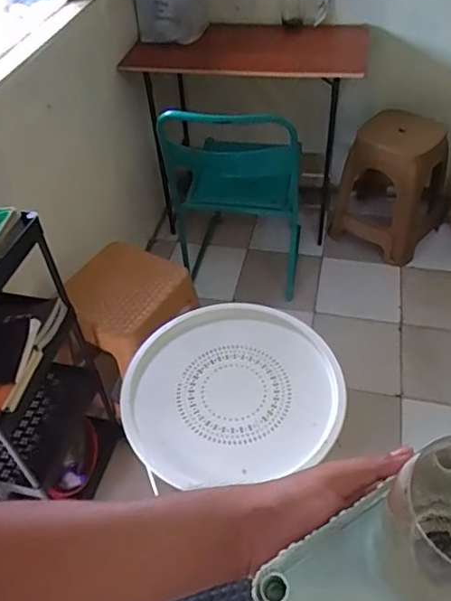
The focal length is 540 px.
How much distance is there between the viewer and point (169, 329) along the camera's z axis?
1258 millimetres

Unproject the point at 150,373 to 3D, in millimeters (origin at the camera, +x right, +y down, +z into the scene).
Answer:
(-162, 157, 1170)

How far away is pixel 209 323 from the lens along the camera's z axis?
1.25 m

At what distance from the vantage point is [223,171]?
1590 millimetres

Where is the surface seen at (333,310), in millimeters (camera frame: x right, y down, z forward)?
(386, 35, 1928)

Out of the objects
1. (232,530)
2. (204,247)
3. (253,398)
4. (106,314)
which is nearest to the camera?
(232,530)

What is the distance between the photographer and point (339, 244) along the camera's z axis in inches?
84.30

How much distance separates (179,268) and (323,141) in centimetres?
93.1

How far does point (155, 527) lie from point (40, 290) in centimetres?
91.1

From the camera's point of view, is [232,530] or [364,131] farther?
[364,131]

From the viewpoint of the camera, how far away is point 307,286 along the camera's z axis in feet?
6.63

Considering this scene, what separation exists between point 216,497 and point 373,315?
1.60 m

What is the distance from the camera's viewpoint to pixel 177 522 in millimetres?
368

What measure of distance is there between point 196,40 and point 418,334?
4.414 feet

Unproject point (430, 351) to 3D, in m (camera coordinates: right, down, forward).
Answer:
(0.671, 0.165, 1.759)

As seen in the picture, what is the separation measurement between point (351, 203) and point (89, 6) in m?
1.22

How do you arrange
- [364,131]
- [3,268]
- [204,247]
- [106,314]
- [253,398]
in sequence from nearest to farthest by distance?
[3,268] < [253,398] < [106,314] < [364,131] < [204,247]

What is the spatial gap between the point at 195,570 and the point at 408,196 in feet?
6.04

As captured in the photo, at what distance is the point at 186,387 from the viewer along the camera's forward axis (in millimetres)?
1136

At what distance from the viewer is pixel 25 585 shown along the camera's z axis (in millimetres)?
341

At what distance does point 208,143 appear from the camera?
6.256ft

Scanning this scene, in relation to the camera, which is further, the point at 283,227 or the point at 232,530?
the point at 283,227

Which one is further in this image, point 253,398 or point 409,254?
point 409,254
